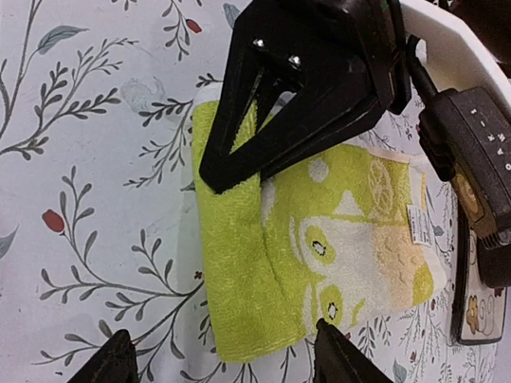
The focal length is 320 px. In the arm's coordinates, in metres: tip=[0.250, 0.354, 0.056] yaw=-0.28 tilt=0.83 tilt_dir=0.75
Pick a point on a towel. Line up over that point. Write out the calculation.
Towel: pixel (307, 246)
Where the gripper would land: (172, 319)
Error right in the image ≈ 0.069 m
Error up in the image ≈ 0.031 m
Image right, in the arm's axes = (cos(yaw), sin(yaw)) = (cos(-0.28), sin(-0.28)) = (0.961, -0.276)
Image up, in the arm's axes = (-sin(yaw), cos(yaw)) = (0.276, 0.961)
Move = error right × image right + error up × image up = 0.069 × (0.961, -0.276) + 0.031 × (0.276, 0.961) = (0.075, 0.011) m
New position = tip + move = (0.250, 0.354) + (0.075, 0.011) = (0.325, 0.365) m
Length of the move = √(0.075² + 0.011²) = 0.076 m
Already lined up (within 0.02 m)? 0.076 ≥ 0.02, so no
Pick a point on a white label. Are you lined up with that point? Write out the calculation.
White label: pixel (419, 219)
Where the gripper would land: (172, 319)
Error right in the image ≈ 0.212 m
Error up in the image ≈ 0.047 m
Image right, in the arm's axes = (cos(yaw), sin(yaw)) = (cos(-0.28), sin(-0.28)) = (0.961, -0.276)
Image up, in the arm's axes = (-sin(yaw), cos(yaw)) = (0.276, 0.961)
Move = error right × image right + error up × image up = 0.212 × (0.961, -0.276) + 0.047 × (0.276, 0.961) = (0.217, -0.013) m
New position = tip + move = (0.250, 0.354) + (0.217, -0.013) = (0.467, 0.341) m
Length of the move = √(0.217² + (-0.013)²) = 0.217 m
Lined up (within 0.02 m)? 0.217 ≥ 0.02, so no
